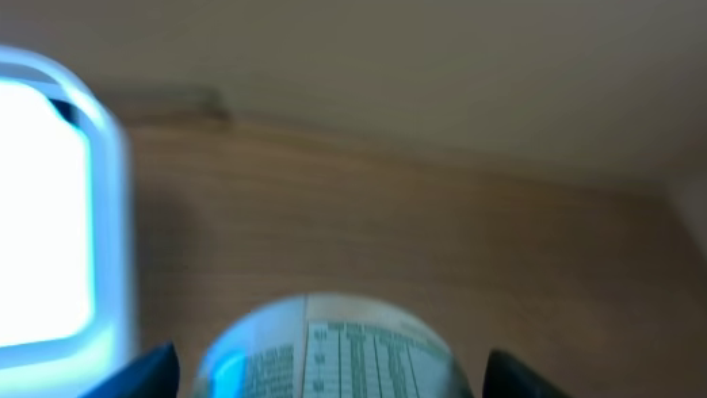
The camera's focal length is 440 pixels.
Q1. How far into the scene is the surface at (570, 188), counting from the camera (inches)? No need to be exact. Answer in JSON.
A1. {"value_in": 21}

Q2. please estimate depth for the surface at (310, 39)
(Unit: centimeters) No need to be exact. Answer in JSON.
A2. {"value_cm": 26}

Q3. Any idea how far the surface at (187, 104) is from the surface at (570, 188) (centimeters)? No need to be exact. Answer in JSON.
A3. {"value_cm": 44}

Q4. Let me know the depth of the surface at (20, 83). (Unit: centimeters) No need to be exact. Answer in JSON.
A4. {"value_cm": 14}

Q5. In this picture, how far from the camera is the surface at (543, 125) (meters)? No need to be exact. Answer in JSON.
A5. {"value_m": 0.40}

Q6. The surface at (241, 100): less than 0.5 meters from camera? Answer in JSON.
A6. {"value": true}

